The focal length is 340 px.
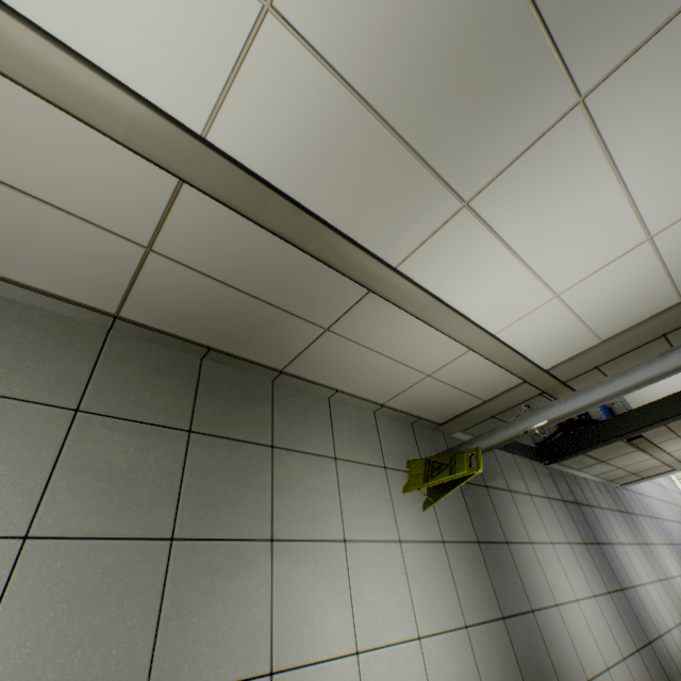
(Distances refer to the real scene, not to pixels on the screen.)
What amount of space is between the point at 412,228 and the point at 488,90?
56 centimetres

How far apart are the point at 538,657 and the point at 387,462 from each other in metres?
1.84

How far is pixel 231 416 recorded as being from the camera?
201 centimetres

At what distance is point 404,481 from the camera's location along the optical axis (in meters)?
2.70

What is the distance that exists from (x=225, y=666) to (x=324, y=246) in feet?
5.86

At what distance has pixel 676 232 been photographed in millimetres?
1794

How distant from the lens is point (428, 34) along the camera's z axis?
3.44ft

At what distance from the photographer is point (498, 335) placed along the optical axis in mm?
2322

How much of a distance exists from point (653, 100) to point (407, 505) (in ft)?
8.48

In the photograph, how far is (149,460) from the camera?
160 cm

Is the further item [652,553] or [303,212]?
[652,553]

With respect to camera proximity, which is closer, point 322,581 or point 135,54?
point 135,54

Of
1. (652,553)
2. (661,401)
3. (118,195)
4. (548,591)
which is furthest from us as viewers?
(652,553)

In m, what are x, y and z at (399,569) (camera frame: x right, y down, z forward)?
(0.38, 1.47, 2.19)

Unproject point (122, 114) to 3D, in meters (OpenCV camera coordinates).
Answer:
(-0.69, -0.71, 1.07)

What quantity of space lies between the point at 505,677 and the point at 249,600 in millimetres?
1989

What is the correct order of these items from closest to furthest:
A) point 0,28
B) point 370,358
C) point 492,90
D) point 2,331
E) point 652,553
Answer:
point 0,28, point 492,90, point 2,331, point 370,358, point 652,553

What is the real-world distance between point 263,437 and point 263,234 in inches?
47.4

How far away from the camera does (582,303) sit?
216 centimetres

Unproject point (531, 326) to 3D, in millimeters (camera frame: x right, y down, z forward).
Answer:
(1280, -96, 2281)

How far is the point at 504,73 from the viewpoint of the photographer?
1.15 metres

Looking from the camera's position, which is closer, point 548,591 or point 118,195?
point 118,195

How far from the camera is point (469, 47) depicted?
1085 mm
